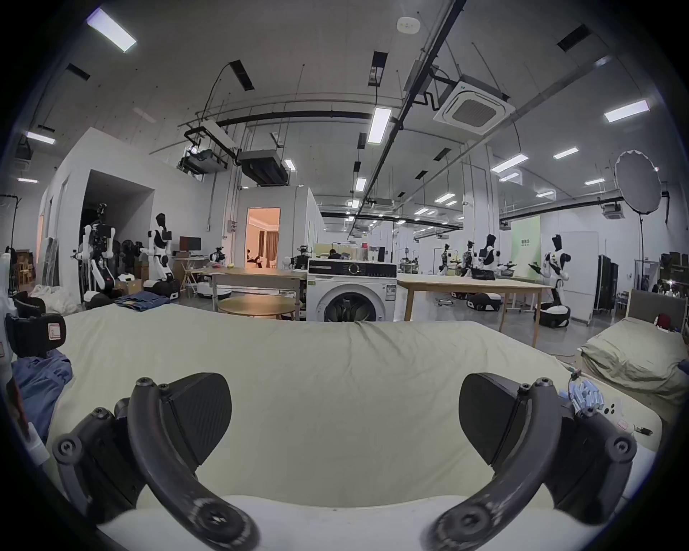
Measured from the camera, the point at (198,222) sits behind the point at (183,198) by 0.76 m.
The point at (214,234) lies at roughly 5.18 m from the camera.
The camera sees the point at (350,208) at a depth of 8.73 m.
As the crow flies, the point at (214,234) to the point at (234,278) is 4.96 m.
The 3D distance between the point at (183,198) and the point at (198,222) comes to 0.93 m.
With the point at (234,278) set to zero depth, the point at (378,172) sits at 4.47 m.
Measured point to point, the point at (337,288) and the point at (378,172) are 5.82 m apart.
